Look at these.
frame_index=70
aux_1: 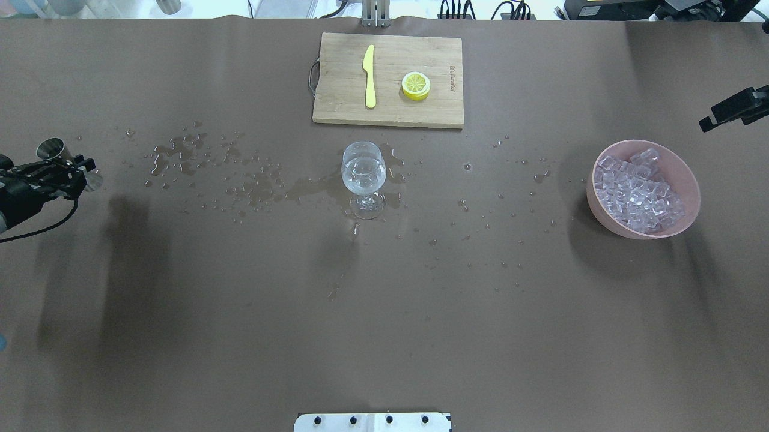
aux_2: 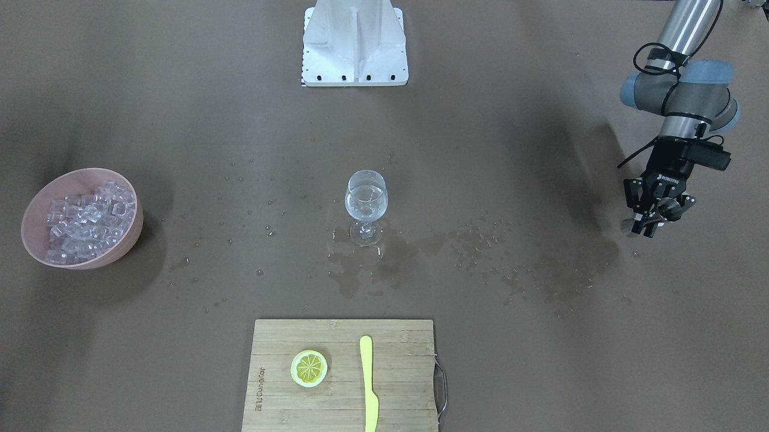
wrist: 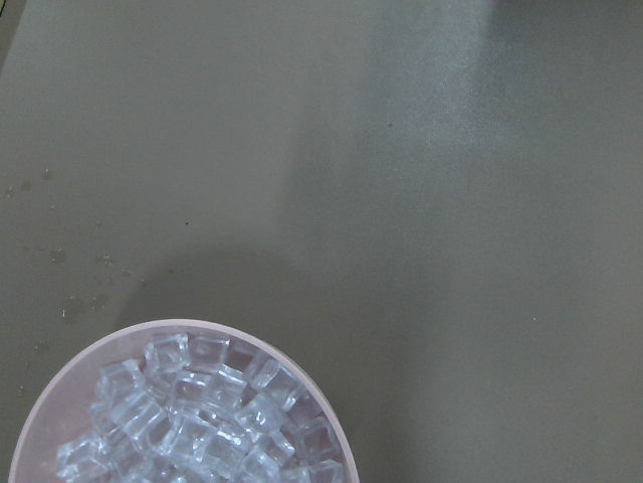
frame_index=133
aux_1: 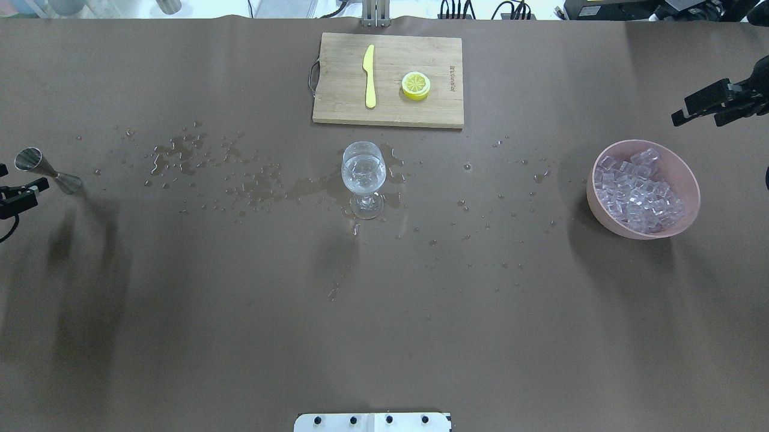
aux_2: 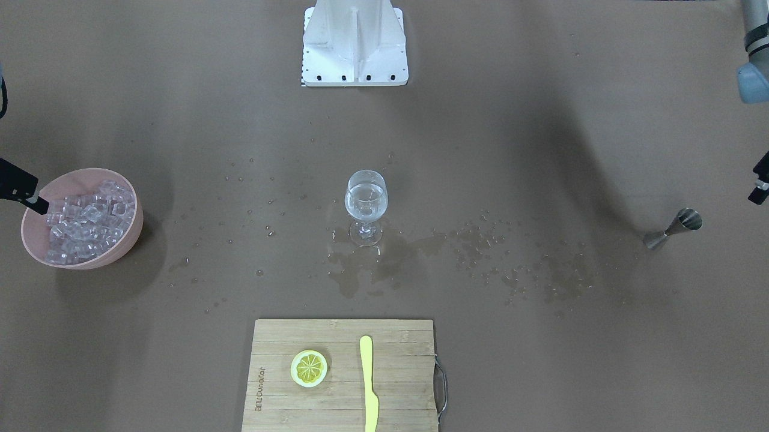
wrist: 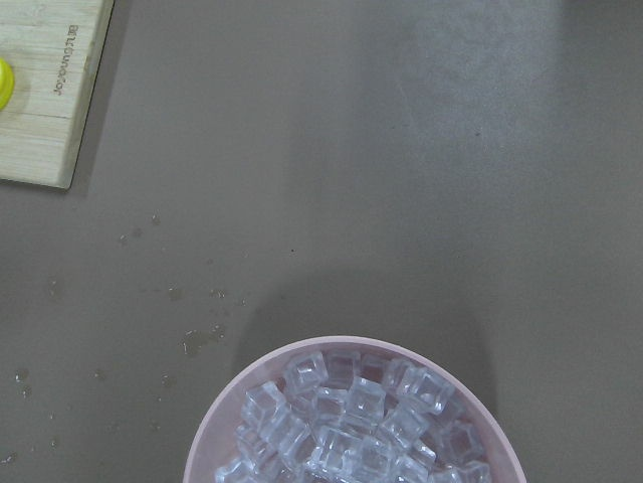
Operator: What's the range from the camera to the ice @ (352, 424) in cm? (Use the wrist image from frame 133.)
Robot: 30.1 centimetres.
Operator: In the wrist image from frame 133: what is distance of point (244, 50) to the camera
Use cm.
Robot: 42.1 centimetres.
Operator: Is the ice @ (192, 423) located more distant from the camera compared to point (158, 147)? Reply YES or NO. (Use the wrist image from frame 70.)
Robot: NO.
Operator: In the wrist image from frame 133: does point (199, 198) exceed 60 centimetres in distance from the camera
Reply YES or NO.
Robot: NO.
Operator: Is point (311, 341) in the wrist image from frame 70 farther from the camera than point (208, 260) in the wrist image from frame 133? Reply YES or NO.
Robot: NO.
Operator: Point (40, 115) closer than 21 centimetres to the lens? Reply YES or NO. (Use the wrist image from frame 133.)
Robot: NO.
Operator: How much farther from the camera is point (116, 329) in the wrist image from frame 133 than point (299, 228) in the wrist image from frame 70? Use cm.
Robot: 6.3 centimetres.
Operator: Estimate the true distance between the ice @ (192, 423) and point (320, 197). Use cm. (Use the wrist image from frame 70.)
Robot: 17.8 centimetres.
